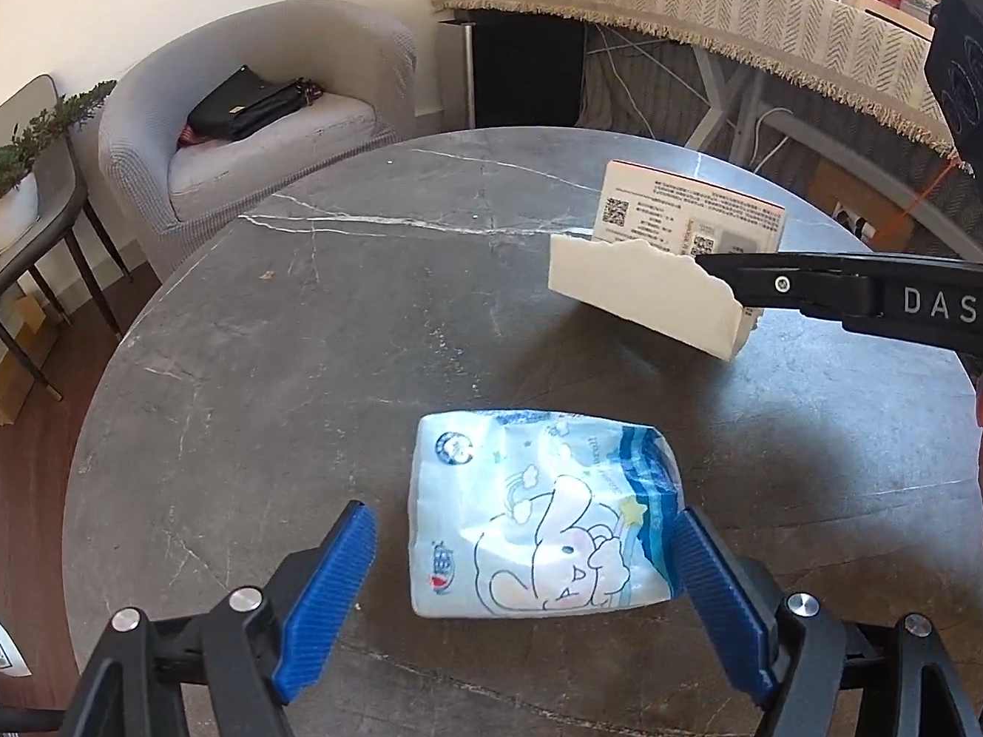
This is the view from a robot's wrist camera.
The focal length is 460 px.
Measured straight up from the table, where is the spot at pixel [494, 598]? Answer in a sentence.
Its height is 22 mm.
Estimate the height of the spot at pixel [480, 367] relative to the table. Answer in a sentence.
Its height is 0 mm.
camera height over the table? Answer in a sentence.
It's 132 mm up.
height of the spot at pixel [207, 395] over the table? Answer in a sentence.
Its height is 0 mm.
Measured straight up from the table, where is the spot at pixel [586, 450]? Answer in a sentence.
Its height is 26 mm.
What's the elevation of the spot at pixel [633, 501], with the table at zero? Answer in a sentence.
It's 26 mm up.
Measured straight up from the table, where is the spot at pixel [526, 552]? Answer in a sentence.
Its height is 26 mm.
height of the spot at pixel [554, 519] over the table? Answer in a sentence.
It's 27 mm up.
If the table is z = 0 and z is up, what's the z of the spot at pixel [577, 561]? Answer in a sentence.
It's 24 mm up.
